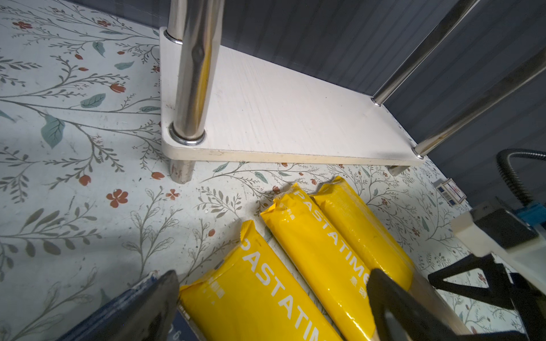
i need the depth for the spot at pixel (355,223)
Roughly 26.4 centimetres.
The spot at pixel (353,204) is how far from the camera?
Depth: 28.6 centimetres.
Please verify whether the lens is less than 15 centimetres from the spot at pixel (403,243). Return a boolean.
False
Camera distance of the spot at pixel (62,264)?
About 13.9 centimetres.
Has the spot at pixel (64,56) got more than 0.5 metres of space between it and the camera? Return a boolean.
False
